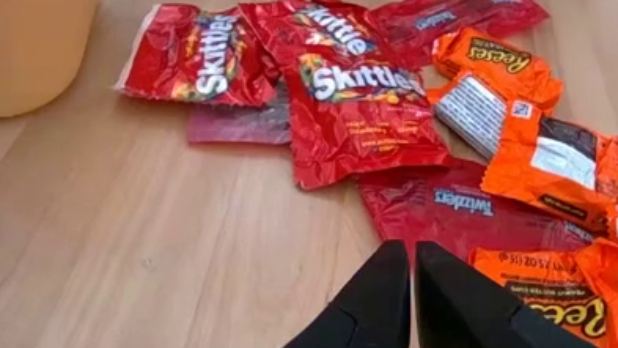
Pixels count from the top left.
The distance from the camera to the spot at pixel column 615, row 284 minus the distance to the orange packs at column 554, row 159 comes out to -0.033 m.
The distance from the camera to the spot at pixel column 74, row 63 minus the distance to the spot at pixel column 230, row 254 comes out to 0.040 m.
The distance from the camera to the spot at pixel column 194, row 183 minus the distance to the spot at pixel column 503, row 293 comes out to 0.144 m.
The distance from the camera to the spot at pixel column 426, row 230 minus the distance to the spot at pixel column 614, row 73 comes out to -0.084 m.
